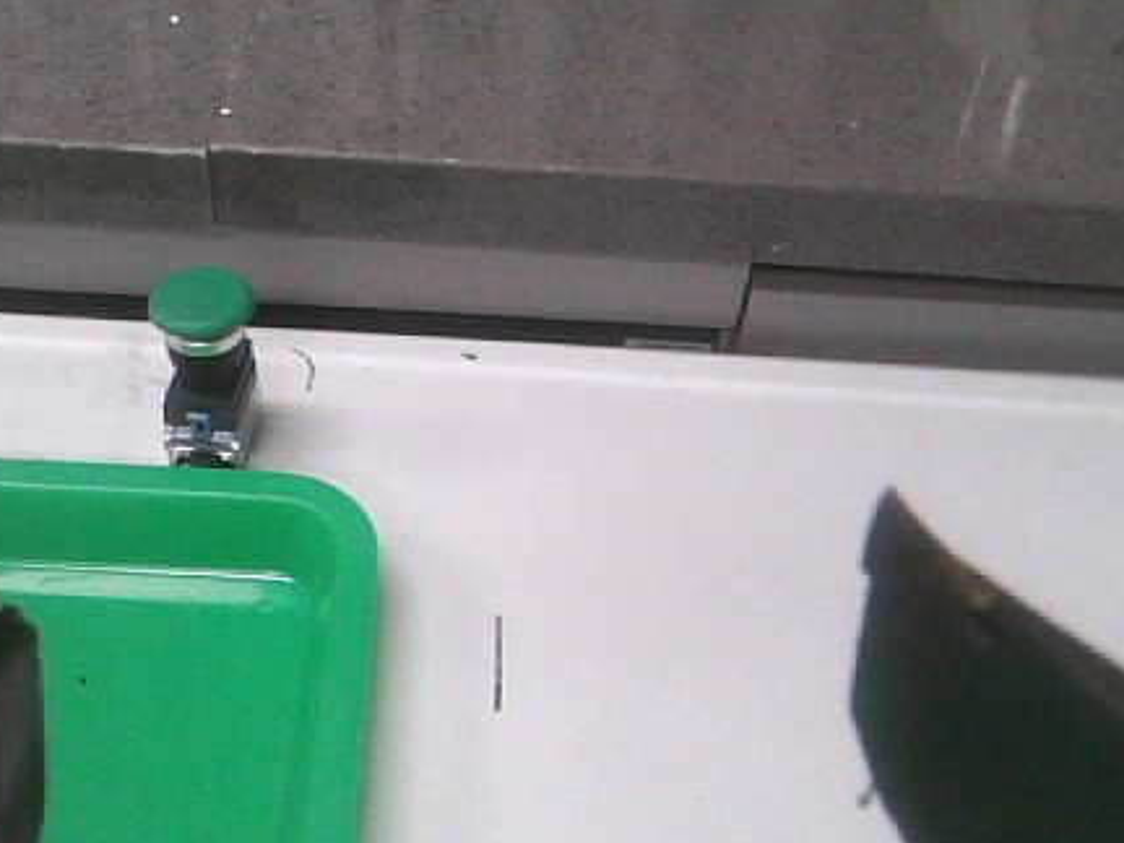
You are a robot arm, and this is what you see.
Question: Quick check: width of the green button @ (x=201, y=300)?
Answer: Just about 3.7 cm.

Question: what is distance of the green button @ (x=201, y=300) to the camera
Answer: I'd say 46.4 cm.

